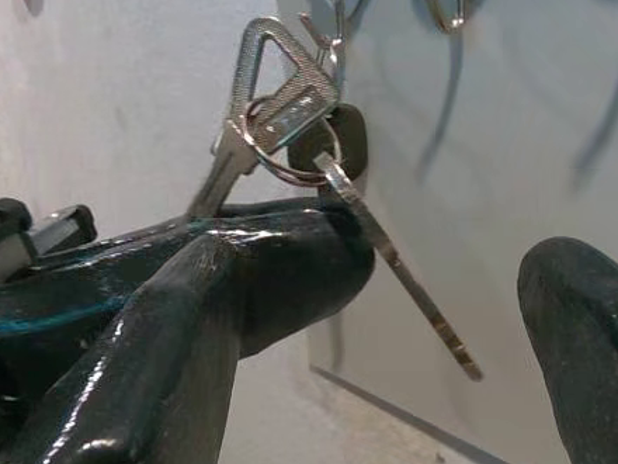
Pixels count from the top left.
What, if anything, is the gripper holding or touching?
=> A bunch of keys, apparently
What's the range from the camera to the keys at (x=274, y=110)? In centimeters, please.
=> 10.9
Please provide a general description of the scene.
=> Several metal keys on a ring hang near a hook against a pale, flat surface. Glossy black gripper fingers extend into the view from the lower left and the right. Further metal hooks are partly visible along the top, casting soft shadows on the surface behind them.
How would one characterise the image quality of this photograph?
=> Somewhat grainy and slightly soft
